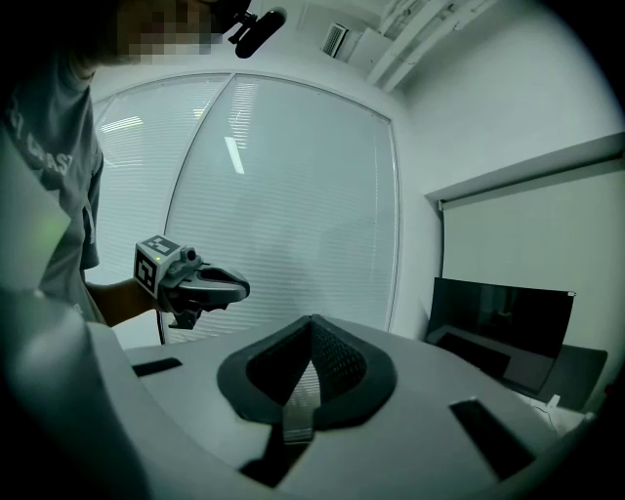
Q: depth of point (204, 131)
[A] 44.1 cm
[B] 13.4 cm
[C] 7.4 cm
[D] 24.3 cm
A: A
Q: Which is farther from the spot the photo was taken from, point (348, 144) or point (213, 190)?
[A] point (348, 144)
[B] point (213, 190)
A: A
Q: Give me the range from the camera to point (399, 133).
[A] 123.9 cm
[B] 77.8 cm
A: B
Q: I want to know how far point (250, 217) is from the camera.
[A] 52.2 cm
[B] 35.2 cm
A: A
